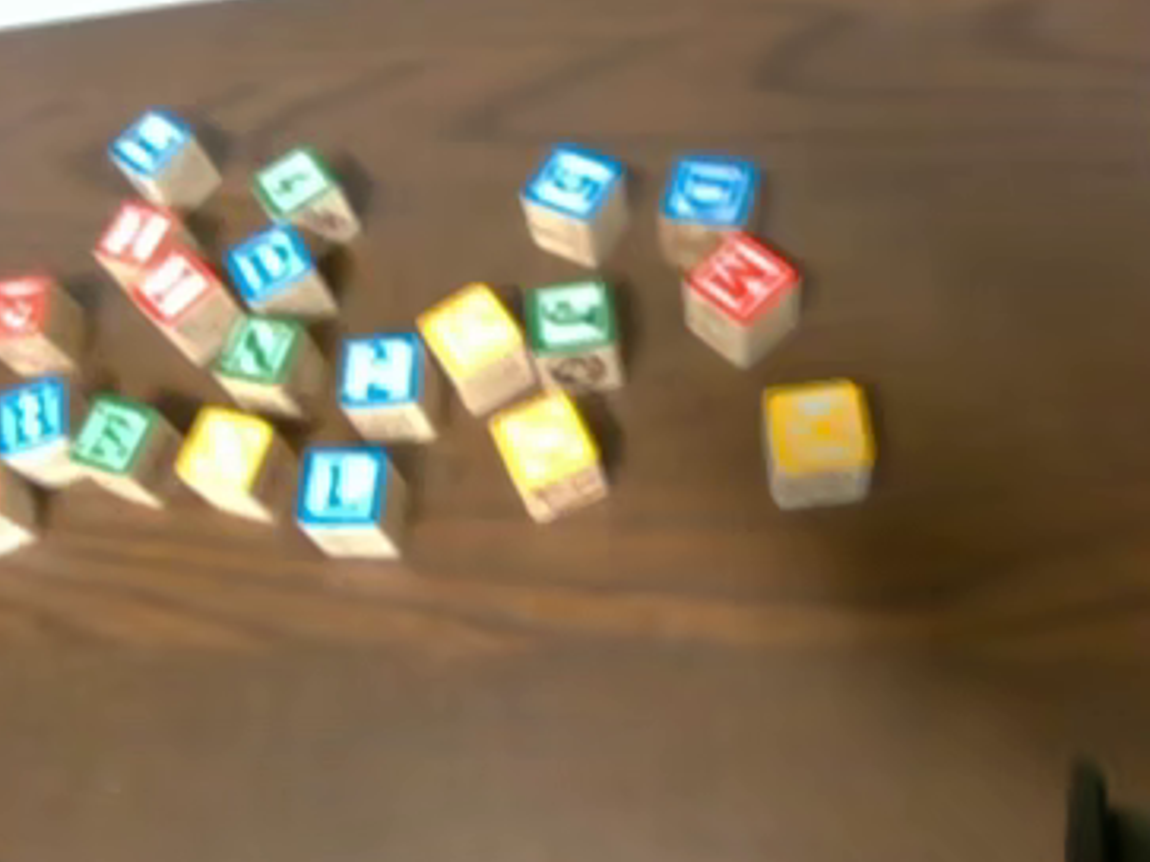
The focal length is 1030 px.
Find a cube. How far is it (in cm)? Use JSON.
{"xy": [543, 435], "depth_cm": 36.2}
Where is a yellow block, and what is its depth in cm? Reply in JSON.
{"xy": [473, 337], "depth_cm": 38.3}
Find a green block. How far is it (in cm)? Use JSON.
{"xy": [571, 312], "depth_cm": 37.8}
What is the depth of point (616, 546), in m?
0.37
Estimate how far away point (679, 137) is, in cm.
43.9
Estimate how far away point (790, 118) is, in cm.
43.2
